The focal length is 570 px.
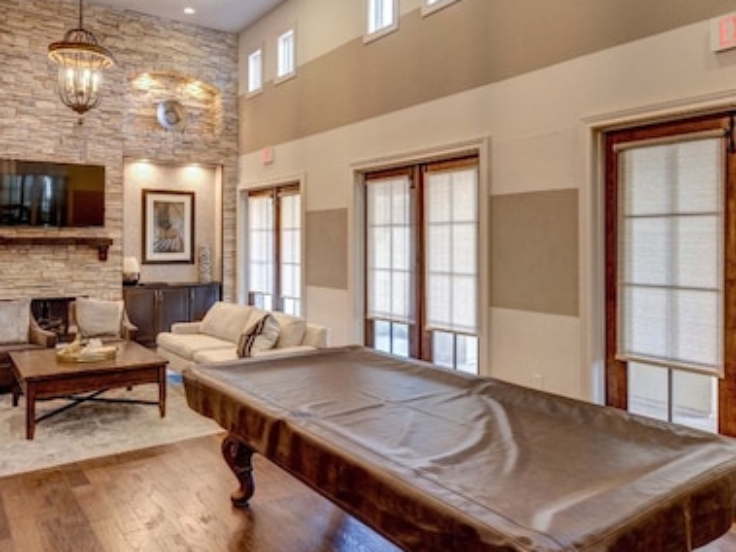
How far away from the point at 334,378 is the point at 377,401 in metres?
0.48

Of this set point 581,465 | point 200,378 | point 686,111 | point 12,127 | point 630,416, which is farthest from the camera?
point 12,127

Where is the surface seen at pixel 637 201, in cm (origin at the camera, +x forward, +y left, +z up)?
(396, -176, 51)

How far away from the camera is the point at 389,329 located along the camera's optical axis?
6.08 meters

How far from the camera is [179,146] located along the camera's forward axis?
25.9 feet

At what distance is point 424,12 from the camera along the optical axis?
206 inches

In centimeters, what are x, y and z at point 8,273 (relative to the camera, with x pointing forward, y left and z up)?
(655, 439, 3)

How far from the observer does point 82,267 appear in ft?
23.4

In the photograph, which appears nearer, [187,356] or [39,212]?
[187,356]

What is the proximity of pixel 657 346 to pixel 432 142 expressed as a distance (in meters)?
2.50

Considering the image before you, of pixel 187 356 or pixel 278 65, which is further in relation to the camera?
pixel 278 65

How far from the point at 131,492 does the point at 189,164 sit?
5672mm

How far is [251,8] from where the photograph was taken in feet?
24.4

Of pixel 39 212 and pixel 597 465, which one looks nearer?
pixel 597 465

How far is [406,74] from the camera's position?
5.50 m

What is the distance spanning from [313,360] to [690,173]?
257cm

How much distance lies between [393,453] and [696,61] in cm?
306

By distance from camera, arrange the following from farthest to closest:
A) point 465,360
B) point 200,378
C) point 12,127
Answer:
point 12,127 > point 465,360 > point 200,378

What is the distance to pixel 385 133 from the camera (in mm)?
5805

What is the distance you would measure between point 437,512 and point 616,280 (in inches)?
115

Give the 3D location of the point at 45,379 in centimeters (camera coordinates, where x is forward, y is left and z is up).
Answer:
(419, 247, -79)

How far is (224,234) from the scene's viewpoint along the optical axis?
8384mm

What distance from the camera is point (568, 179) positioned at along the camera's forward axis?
4.22 m
